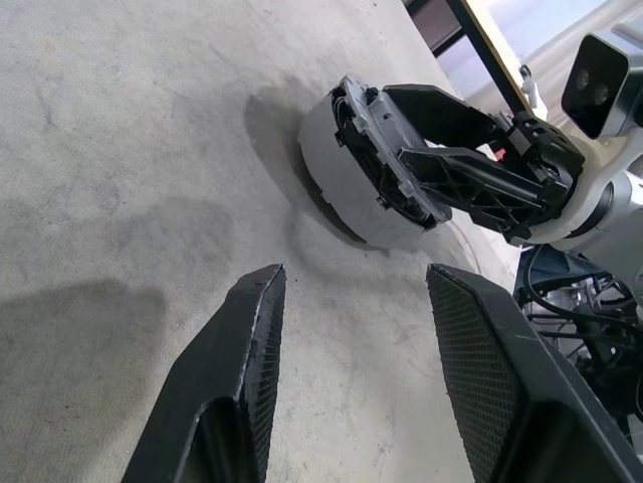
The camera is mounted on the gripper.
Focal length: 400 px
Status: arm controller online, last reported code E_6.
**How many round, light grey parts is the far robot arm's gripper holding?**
The far gripper is holding one round, light grey part.

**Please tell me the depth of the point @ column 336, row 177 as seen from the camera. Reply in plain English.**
The distance from the camera to the point @ column 336, row 177 is 16.7 cm.

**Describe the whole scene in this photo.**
A pale, scuffed work surface is seen from a camera on a gripper, with two black fingers at the bottom of the view. Beyond them, another robot arm with a black gripper holds a round, light grey part against the surface. Dark cables and equipment are visible past the edge on the right.

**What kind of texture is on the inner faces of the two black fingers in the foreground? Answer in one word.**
Ridged

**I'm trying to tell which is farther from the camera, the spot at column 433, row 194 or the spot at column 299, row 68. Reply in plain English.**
From the camera's viewpoint, the farther of the spot at column 433, row 194 and the spot at column 299, row 68 is the spot at column 299, row 68.

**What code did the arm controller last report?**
The arm controller last reported code E_6.

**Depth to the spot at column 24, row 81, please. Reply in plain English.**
The photo places the spot at column 24, row 81 at a depth of 10.3 cm.

